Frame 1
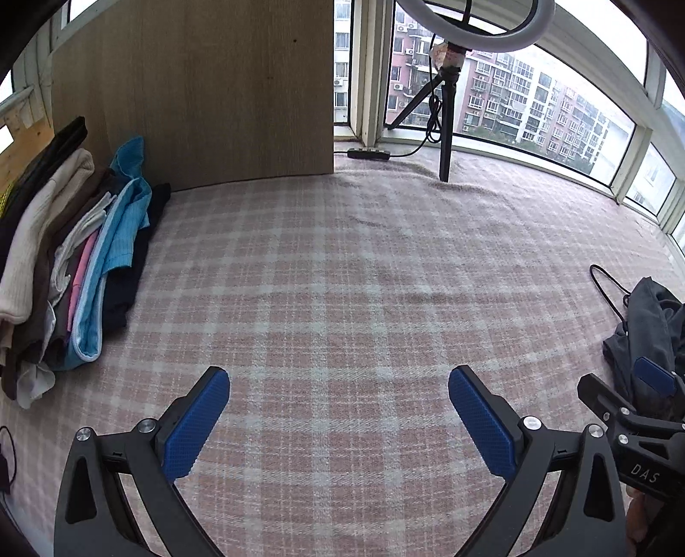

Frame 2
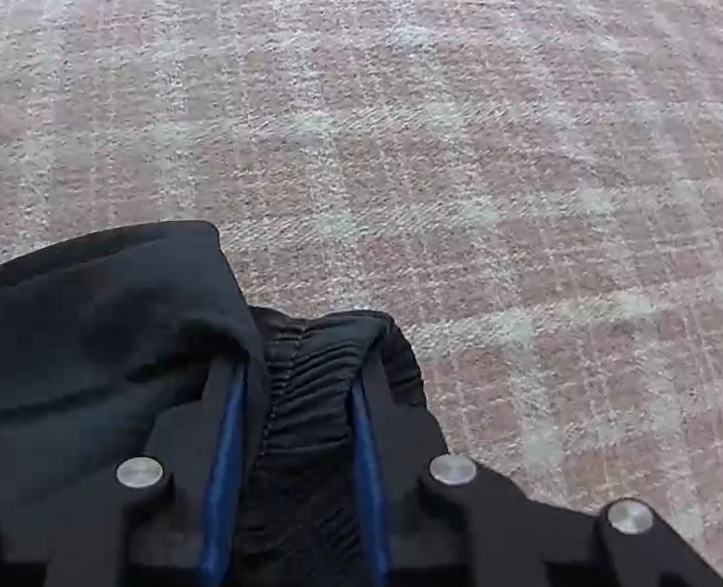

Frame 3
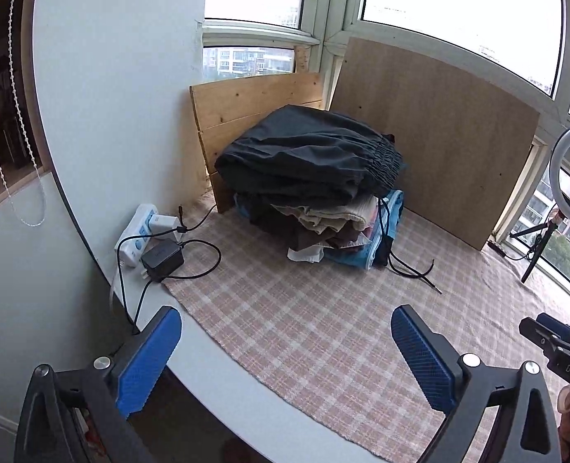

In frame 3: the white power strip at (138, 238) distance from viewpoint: 40 cm.
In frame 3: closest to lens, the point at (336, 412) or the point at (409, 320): The point at (409, 320).
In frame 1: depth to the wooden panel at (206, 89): 25 cm.
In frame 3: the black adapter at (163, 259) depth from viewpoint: 38 cm.
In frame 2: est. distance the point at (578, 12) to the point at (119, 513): 31 cm.
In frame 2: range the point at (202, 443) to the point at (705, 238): 24 cm.
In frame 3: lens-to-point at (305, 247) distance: 40 cm.
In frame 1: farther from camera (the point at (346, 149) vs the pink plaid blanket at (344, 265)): The point at (346, 149).
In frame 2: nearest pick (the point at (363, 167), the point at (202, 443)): The point at (202, 443).
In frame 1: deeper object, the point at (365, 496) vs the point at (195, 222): The point at (195, 222).
